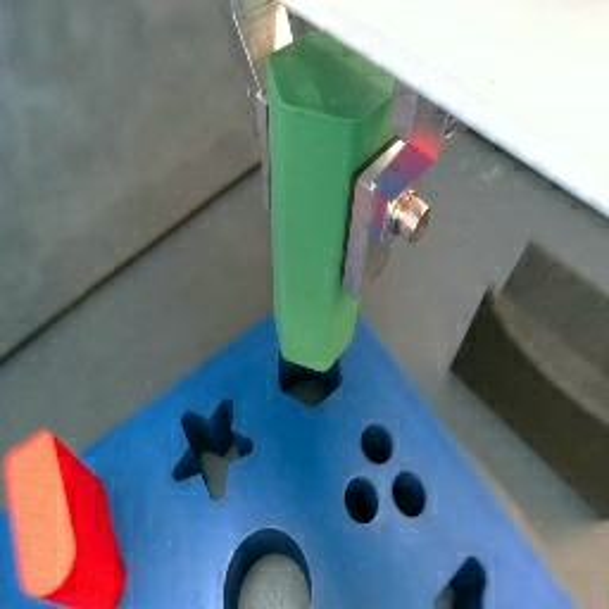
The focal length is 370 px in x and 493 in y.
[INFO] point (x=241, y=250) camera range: 0.35m
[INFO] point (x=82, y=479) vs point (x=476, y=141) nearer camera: point (x=82, y=479)
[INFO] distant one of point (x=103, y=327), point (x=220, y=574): point (x=103, y=327)
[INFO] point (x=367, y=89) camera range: 0.12m
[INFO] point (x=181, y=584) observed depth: 0.18m
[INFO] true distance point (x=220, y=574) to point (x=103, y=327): 0.20m
